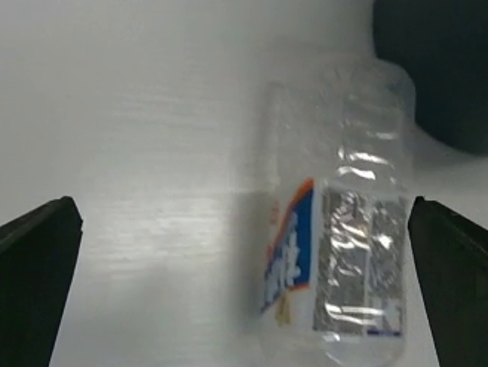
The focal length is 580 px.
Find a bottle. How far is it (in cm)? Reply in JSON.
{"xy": [340, 122], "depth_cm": 29.0}
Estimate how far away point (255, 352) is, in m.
0.306
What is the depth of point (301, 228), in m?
0.273
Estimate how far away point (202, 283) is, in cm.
30.4
